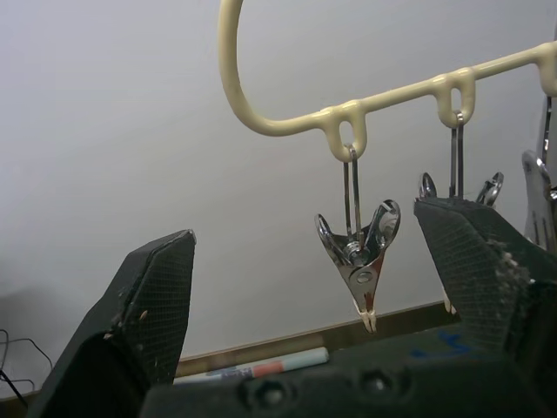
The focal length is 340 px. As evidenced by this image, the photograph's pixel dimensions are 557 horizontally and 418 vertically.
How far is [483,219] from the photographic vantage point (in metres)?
0.076

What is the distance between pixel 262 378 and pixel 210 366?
103.7cm

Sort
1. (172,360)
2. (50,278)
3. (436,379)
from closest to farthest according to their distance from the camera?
(436,379)
(172,360)
(50,278)

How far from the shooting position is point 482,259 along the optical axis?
0.071m

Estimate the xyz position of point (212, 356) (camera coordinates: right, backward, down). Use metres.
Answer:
(-0.192, -0.969, 0.411)

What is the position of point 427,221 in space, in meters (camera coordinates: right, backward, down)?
(0.044, -0.100, 0.003)

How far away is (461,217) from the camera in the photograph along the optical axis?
0.079 metres

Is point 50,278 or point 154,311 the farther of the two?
point 50,278

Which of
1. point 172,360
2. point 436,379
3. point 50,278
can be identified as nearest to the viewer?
point 436,379

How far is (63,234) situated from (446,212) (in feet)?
2.882

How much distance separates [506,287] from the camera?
6.4 cm

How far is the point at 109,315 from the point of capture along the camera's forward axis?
6.4 cm

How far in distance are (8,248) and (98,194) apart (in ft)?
0.855

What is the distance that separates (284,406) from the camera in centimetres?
5.2

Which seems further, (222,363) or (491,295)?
(222,363)

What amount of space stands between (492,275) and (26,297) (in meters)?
1.032

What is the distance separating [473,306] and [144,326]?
0.072 meters

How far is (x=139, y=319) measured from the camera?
0.067m

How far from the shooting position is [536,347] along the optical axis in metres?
0.063

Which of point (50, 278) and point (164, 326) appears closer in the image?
point (164, 326)

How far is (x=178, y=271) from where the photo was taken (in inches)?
3.48

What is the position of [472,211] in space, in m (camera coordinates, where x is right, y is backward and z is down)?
(0.046, -0.080, 0.000)
